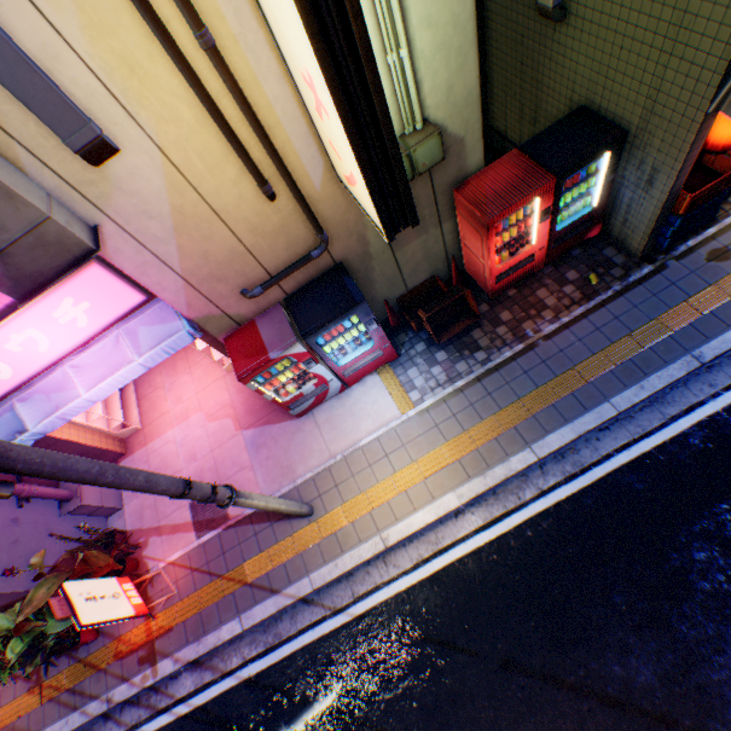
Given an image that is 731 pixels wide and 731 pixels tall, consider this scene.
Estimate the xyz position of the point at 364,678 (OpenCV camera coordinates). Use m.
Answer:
(-0.02, 4.62, 5.77)

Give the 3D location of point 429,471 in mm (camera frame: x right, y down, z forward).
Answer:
(1054, 1755, 6443)

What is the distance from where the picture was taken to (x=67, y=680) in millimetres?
6934

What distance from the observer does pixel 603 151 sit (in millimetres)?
5487

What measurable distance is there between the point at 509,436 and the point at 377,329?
2.74 meters

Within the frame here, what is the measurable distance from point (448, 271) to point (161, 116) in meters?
5.39

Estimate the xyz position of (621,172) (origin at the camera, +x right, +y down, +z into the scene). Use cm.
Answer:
(395, -299, 602)

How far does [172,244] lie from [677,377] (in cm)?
733

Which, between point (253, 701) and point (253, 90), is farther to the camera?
point (253, 701)

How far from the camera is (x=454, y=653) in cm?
556

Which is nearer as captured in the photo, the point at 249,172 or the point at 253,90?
the point at 253,90

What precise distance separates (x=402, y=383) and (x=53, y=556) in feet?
22.6

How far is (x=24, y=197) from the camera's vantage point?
3292 mm

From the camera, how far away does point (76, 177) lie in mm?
3734

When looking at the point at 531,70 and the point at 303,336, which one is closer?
the point at 303,336

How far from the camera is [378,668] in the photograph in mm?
5760

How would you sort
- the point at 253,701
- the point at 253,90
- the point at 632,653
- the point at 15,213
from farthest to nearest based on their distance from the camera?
1. the point at 253,701
2. the point at 632,653
3. the point at 253,90
4. the point at 15,213

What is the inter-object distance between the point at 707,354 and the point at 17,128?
8.74 meters

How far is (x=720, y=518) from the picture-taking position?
207 inches

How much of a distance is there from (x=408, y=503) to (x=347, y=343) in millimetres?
2837

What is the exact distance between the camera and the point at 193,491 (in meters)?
4.13

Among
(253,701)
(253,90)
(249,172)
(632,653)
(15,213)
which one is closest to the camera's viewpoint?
(15,213)

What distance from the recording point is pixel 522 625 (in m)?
5.45
